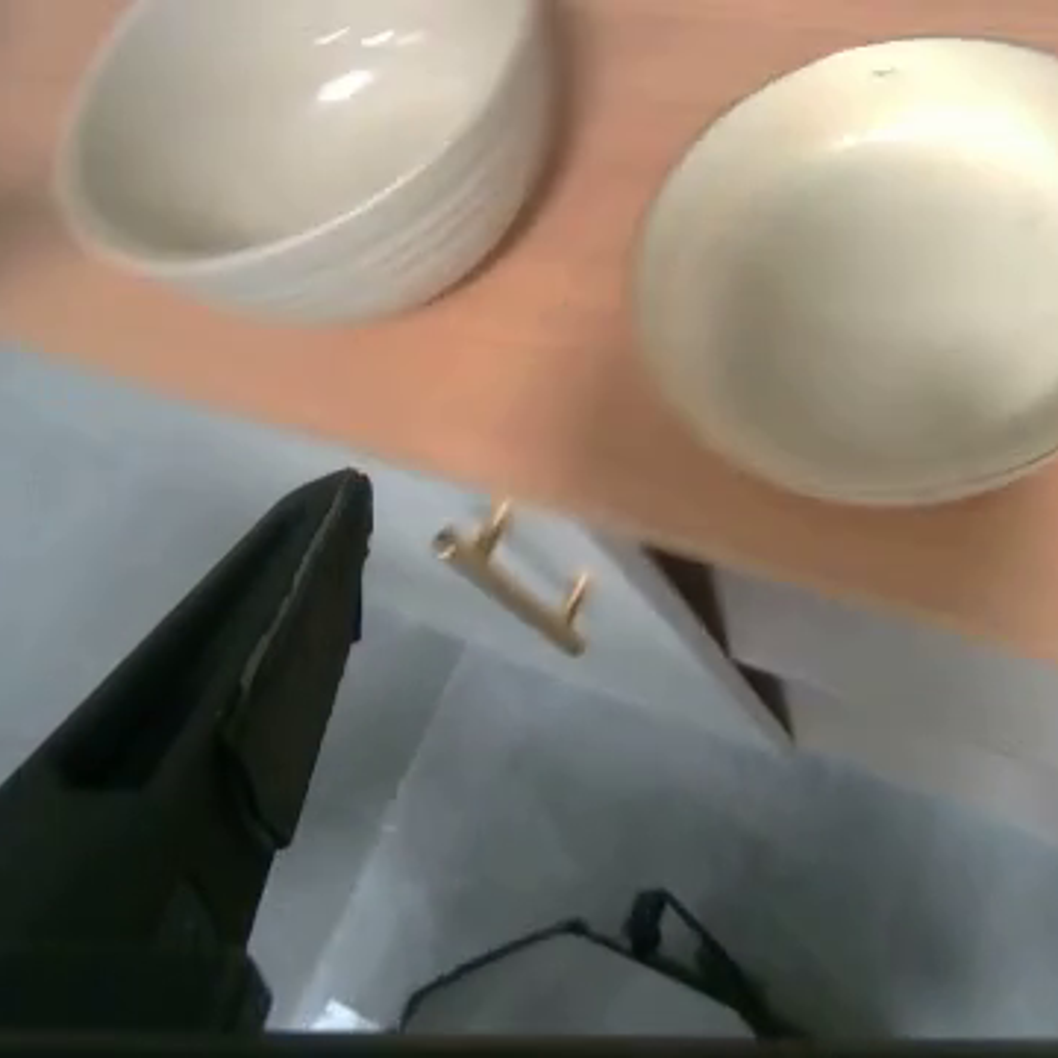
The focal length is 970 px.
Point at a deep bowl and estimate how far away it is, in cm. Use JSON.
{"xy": [298, 133], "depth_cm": 32.6}
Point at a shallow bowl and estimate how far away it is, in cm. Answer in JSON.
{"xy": [915, 265], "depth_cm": 28.6}
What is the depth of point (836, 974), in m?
0.903
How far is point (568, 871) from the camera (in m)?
1.014
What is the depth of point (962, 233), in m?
0.284
